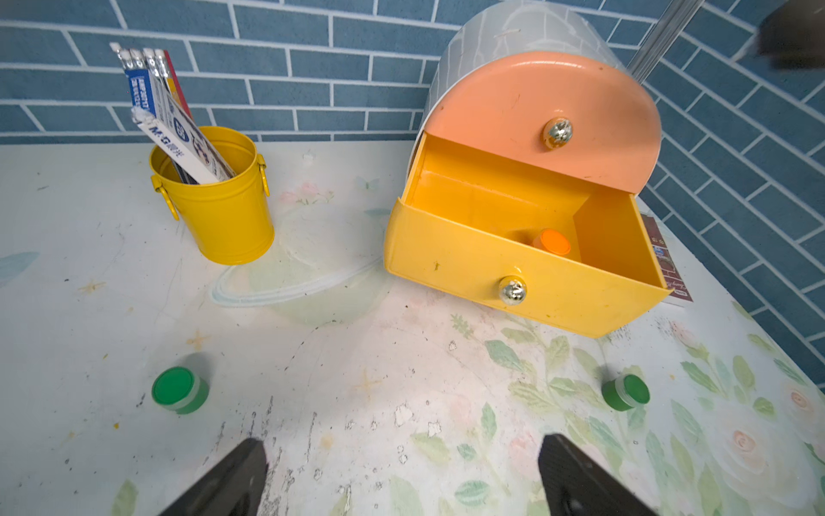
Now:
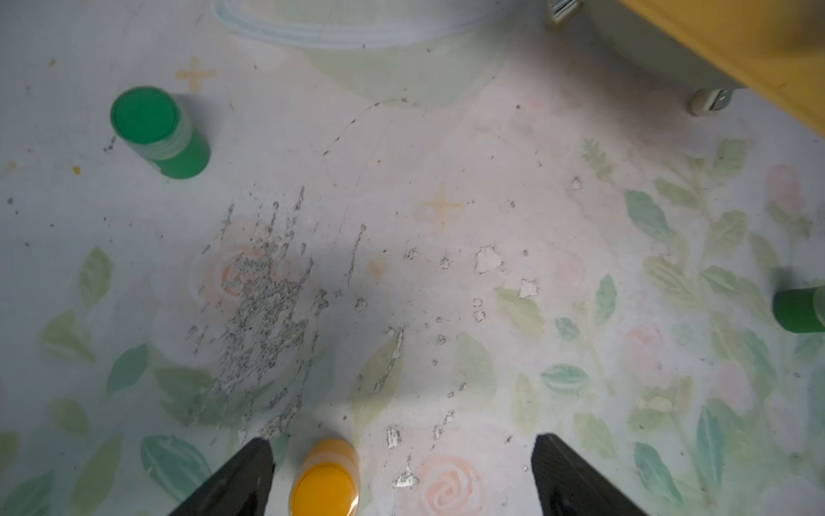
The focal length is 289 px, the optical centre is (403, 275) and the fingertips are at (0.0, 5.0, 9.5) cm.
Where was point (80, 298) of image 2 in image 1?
out of view
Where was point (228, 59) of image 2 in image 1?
[220, 323]
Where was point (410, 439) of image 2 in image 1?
out of view
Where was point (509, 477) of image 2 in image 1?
out of view
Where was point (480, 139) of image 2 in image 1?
[385, 333]
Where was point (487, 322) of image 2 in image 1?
[409, 462]
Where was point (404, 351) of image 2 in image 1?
[353, 502]
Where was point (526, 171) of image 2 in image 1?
[418, 346]
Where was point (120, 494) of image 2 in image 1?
out of view
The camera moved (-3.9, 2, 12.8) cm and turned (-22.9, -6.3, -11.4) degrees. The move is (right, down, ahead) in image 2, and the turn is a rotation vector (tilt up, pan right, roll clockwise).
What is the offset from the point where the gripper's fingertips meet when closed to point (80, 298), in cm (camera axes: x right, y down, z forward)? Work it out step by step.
Same point in image 1: out of view, so can't triangulate
Estimated depth ≈ 15.7 cm
Right of the camera ≈ -17.6 cm
Down from the camera ≈ 1.1 cm
Offset = (right, down, depth) − fingertips = (-17.6, 1.1, 15.7) − (0.0, 5.0, 9.5) = (-17.6, -3.9, 6.2) cm
Between the fingers? no
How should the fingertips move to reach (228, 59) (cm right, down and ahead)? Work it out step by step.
Same point in image 1: (220, 323)
Lens distortion: small, but non-square pixels can throw off triangulation
Estimated depth ≈ 19.5 cm
Right of the camera ≈ -11.7 cm
Down from the camera ≈ -13.7 cm
Offset = (right, down, depth) − fingertips = (-11.7, -13.7, 19.5) − (0.0, 5.0, 9.5) = (-11.7, -18.7, 10.0) cm
Between the fingers? no
